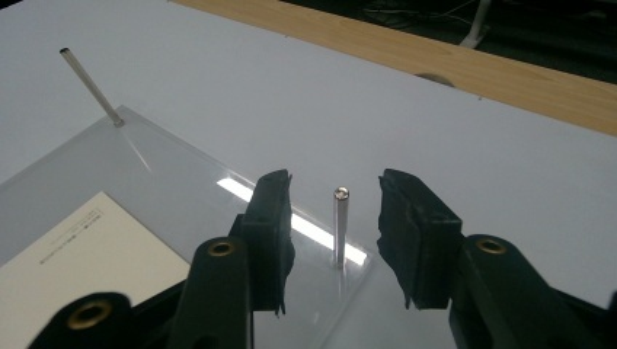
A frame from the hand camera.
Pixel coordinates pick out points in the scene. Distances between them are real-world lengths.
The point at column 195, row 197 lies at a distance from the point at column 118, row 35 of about 272mm.
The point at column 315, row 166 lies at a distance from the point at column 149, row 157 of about 126mm.
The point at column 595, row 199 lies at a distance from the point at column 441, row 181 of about 91mm.
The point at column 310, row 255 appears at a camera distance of 183mm.
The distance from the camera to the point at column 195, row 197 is 214mm.
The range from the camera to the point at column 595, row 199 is 193mm.
